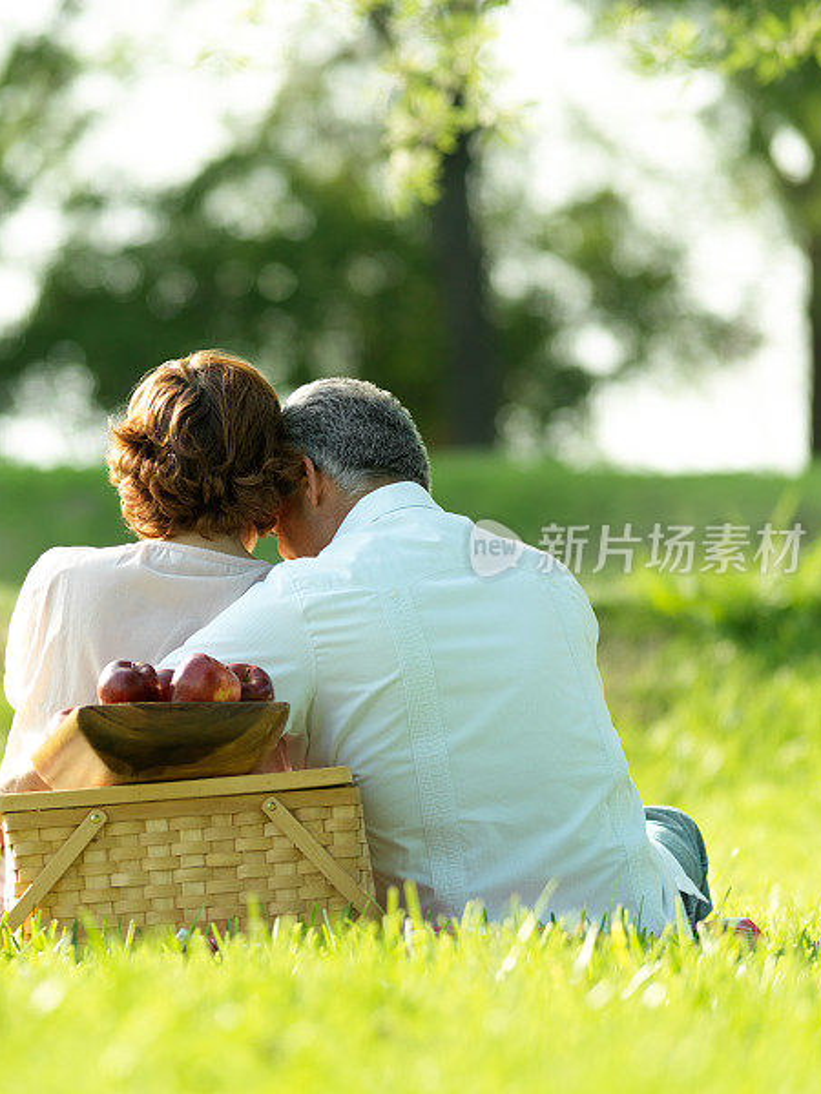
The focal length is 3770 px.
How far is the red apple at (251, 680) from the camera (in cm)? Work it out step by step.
Endpoints: (230, 664), (272, 700)
True size ~ 11.7 cm
Apparent size = sqrt((272 - 230)**2 + (700 - 664)**2) = 55 px
Depth = focal length * true size / apparent size = 3770 * 11.7 / 55 = 802.0 cm
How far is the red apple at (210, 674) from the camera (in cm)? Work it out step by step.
Endpoints: (171, 681), (239, 681)
True size ~ 14.0 cm
Apparent size = 239 - 171 = 68 px
Depth = focal length * true size / apparent size = 3770 * 14.0 / 68 = 776.2 cm
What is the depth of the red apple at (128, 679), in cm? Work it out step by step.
Endpoints: (98, 683), (159, 683)
True size ~ 12.8 cm
Apparent size = 159 - 98 = 61 px
Depth = focal length * true size / apparent size = 3770 * 12.8 / 61 = 791.1 cm
